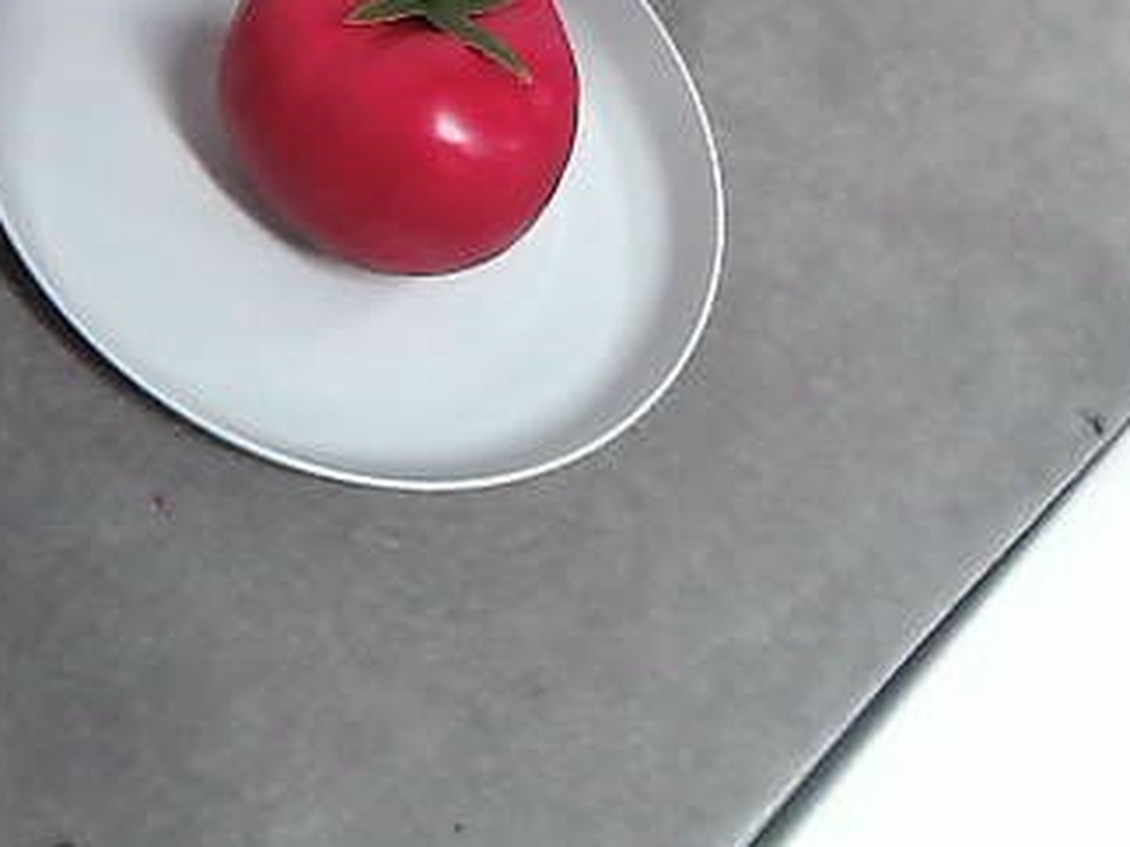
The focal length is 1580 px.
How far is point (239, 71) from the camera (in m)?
0.34
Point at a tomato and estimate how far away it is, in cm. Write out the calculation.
Position in the image: (393, 68)
Endpoints: (222, 78), (575, 78)
Apparent span = 575 − 222 = 353 px
Actual span ≈ 7.6 cm
Distance = focal length × actual span / apparent span = 1580 × 7.6 / 353 = 34.0 cm
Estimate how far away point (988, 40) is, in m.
0.52
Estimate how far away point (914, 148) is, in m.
0.49
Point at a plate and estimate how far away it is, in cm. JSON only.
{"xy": [495, 372], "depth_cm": 39.1}
